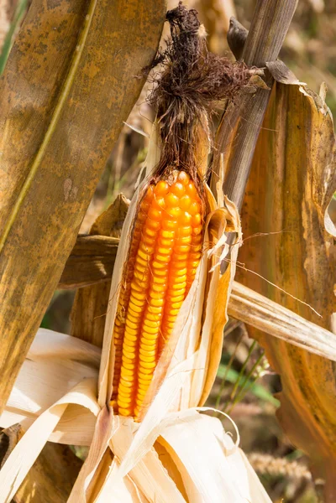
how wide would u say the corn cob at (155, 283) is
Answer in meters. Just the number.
0.041
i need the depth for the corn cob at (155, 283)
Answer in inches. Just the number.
18.1
